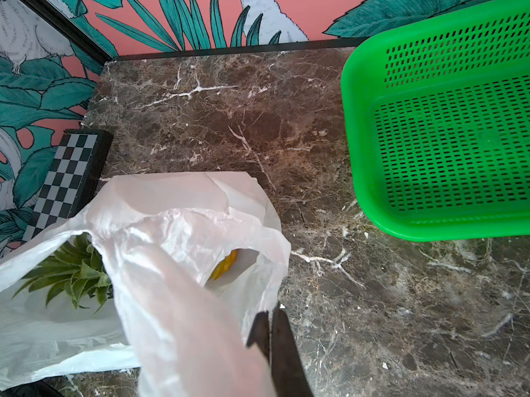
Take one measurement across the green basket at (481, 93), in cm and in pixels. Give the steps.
Actual size ≈ 26.9 cm
Edge pixels: (480, 4), (493, 236)
Apparent size = √((493 - 480)² + (236 - 4)²) = 232 px
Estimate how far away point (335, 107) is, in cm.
44.5
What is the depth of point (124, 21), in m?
0.598
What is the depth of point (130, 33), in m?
0.632
